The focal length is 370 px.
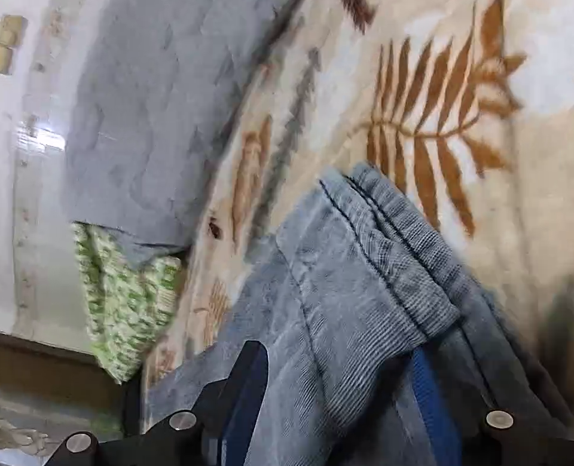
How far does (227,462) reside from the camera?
0.070 meters

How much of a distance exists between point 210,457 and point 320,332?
120 mm

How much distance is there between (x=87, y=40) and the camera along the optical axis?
0.782 meters

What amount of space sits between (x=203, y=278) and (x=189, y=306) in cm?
12.7

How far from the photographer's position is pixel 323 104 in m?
0.317

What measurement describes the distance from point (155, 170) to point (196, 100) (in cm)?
14.6

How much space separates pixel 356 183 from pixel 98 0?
0.959 metres

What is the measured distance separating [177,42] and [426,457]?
63.1 cm

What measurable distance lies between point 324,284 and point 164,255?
0.570m

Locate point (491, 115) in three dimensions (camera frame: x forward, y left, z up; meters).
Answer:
(0.130, -0.083, 0.050)

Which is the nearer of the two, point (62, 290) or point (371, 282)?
point (371, 282)

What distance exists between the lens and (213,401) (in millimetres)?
86

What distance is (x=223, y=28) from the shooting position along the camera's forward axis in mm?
514

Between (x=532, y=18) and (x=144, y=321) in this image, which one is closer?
(x=532, y=18)

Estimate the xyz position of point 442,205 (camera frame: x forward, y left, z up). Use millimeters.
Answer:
(152, -68, 13)

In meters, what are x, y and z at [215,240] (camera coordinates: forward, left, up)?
(0.535, 0.105, -0.010)

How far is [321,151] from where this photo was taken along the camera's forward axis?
29.0 centimetres

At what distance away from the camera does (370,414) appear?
0.148 metres

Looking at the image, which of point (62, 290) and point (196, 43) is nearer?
point (196, 43)

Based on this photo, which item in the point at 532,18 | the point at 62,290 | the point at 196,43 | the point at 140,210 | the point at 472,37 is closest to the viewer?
the point at 532,18

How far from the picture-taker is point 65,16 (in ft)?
2.386

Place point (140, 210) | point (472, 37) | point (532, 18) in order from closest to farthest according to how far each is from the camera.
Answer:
point (532, 18), point (472, 37), point (140, 210)

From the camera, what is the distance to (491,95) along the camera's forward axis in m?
0.130
